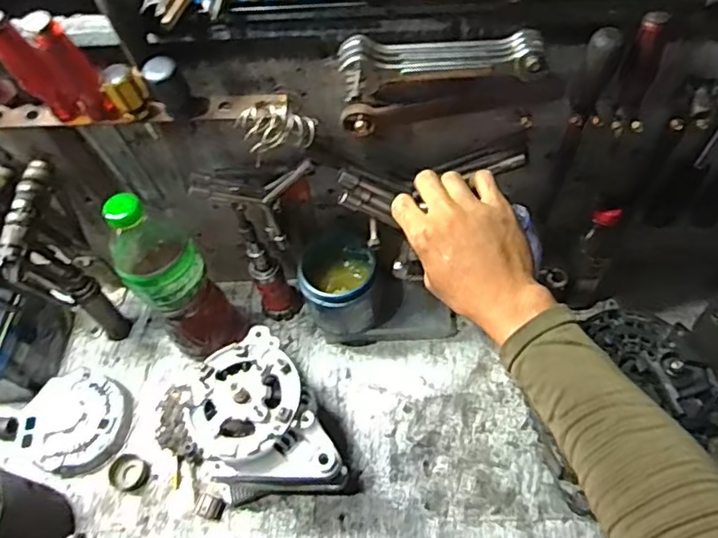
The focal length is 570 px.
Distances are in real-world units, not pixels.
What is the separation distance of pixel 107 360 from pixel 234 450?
11.59 inches

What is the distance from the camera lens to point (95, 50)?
1.475 ft

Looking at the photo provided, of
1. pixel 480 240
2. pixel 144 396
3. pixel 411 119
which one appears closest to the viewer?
pixel 480 240

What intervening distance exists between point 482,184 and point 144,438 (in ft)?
1.650

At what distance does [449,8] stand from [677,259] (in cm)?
51.9

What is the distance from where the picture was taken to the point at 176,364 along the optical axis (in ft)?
2.461

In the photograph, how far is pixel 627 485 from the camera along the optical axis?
338mm

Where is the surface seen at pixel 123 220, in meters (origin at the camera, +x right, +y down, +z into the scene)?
(-0.210, -0.045, 0.521)

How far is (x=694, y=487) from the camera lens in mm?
318

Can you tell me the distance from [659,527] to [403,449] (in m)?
0.357

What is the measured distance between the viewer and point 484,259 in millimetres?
428

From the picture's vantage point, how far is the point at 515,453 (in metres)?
0.636

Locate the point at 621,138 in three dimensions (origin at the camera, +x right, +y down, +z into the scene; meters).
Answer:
(0.240, -0.120, 0.496)

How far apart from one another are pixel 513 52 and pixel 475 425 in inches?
16.58

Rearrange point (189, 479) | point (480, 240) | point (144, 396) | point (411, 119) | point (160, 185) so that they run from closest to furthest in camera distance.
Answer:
point (480, 240), point (411, 119), point (160, 185), point (189, 479), point (144, 396)

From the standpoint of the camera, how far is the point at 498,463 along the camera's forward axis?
63.3cm

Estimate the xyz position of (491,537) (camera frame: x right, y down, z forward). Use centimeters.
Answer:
(13.9, 27.7, 59.5)

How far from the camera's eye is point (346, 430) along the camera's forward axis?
0.666 meters

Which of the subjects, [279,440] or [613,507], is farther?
[279,440]

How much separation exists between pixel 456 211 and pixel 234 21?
0.749 feet

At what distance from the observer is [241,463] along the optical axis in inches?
21.26

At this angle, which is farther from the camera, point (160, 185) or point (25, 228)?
point (160, 185)

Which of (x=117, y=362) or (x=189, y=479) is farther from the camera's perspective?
(x=117, y=362)
